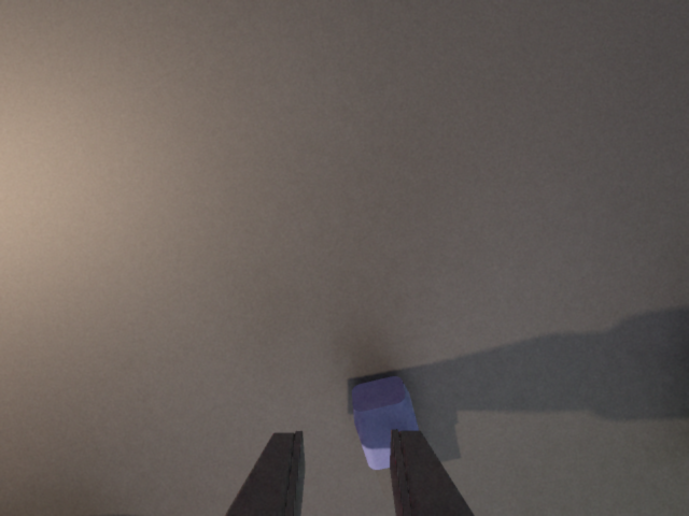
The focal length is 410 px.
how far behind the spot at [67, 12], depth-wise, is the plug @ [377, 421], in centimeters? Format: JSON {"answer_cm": 3.2}
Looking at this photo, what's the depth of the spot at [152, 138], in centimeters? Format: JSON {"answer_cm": 10.0}
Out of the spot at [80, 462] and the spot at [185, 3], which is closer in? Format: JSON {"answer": "spot at [185, 3]"}
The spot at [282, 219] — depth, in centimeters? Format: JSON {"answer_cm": 10.9}
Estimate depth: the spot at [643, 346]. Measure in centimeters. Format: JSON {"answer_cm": 13.0}
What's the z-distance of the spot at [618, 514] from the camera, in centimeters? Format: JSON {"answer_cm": 16.1}
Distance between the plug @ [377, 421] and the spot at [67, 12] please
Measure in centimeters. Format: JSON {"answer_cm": 12.6}
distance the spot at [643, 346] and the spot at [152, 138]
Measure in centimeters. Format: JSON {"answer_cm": 15.4}
